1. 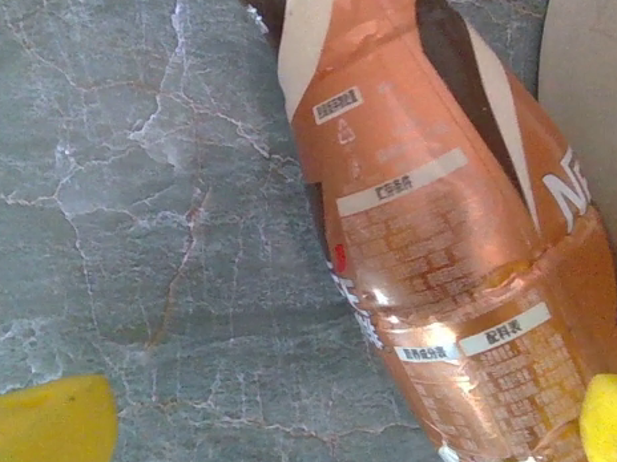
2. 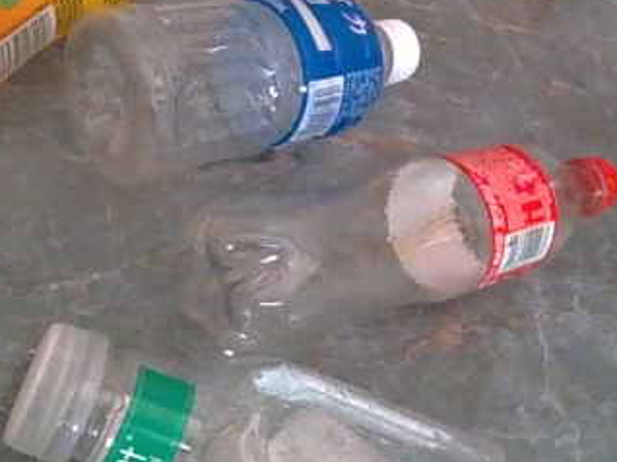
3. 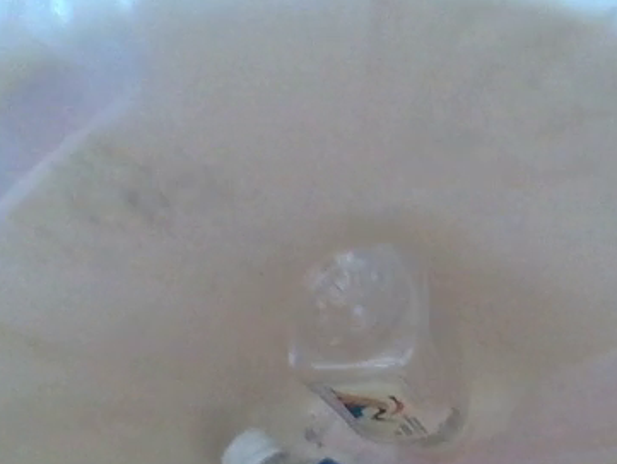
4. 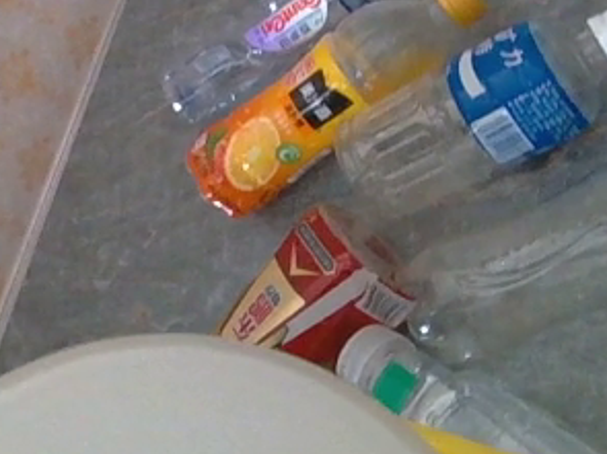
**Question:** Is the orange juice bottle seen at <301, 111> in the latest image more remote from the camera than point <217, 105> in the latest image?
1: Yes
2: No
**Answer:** 2

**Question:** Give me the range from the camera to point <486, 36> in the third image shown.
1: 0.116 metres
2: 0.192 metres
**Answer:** 2

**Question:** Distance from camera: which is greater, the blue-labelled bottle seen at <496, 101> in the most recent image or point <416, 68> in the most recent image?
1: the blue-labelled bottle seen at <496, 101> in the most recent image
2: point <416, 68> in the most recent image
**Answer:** 2

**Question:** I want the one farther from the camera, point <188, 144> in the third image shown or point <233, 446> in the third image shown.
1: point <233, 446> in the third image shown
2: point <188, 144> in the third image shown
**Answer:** 1

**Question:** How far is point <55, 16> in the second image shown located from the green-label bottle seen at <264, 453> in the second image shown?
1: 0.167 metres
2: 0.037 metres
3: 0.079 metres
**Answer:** 1

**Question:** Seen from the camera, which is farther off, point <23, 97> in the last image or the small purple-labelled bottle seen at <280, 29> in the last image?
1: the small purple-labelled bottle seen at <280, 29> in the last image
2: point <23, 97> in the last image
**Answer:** 2

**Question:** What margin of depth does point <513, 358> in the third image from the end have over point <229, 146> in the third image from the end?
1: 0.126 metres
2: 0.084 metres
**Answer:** 2

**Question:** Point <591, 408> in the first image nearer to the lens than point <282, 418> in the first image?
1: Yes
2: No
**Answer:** 1

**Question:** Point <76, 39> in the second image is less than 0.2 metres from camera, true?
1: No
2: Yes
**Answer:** 1

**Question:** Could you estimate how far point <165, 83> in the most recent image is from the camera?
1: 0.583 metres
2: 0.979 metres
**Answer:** 1

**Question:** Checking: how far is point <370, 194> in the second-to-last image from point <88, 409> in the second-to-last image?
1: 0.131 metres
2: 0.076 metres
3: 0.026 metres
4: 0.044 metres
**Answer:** 1

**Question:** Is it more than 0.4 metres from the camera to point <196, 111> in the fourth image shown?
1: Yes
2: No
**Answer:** 1

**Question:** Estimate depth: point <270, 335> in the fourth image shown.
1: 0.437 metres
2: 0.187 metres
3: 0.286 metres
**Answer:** 1

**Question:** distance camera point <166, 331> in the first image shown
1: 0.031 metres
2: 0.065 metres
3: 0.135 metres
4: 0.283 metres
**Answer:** 3

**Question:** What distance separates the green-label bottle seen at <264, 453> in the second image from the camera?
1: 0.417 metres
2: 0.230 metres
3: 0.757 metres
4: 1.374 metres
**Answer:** 2

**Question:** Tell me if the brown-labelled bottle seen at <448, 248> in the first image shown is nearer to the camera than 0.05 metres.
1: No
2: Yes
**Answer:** 1

